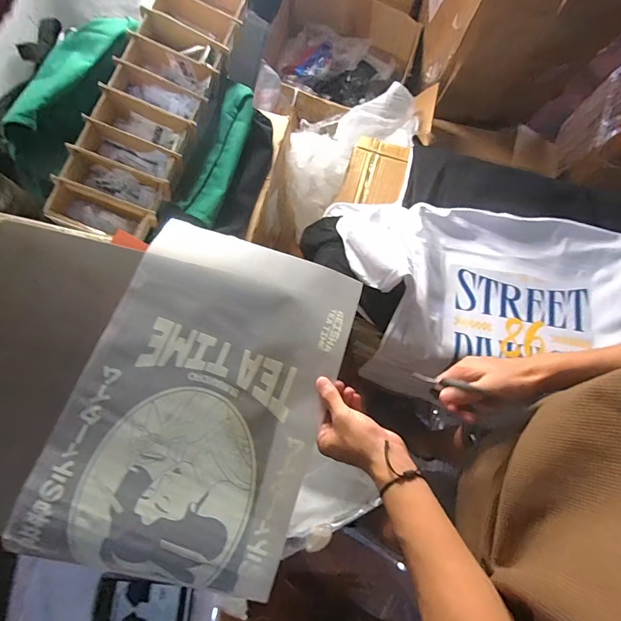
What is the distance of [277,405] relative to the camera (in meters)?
0.502

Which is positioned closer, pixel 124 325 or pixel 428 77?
pixel 124 325

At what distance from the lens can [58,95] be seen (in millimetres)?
682

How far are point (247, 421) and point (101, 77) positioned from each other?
709 mm

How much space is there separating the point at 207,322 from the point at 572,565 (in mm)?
443

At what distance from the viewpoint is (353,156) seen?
3.269 ft

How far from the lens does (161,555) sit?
0.451 m

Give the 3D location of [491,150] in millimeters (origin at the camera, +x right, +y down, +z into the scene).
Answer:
(700, -618, 1482)

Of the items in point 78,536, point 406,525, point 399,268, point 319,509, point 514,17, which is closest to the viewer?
point 406,525

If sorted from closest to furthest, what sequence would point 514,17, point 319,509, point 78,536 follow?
point 78,536, point 319,509, point 514,17

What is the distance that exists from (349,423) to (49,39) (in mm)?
1045

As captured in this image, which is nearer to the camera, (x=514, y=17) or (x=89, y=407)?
(x=89, y=407)

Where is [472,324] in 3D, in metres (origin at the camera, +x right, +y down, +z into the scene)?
(0.363, 0.032, 0.862)

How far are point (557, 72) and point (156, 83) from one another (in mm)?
1299

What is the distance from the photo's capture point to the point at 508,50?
1178 mm

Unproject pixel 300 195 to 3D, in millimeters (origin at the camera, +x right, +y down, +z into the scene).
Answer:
(-29, -331, 1099)

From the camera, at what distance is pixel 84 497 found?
0.463m

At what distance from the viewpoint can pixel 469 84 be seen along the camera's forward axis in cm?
131.1

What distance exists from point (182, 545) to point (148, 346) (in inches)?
9.70

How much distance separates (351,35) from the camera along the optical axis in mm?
1466

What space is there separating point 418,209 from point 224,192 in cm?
45.1

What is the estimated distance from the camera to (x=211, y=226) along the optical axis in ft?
2.534

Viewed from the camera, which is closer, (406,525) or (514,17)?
(406,525)
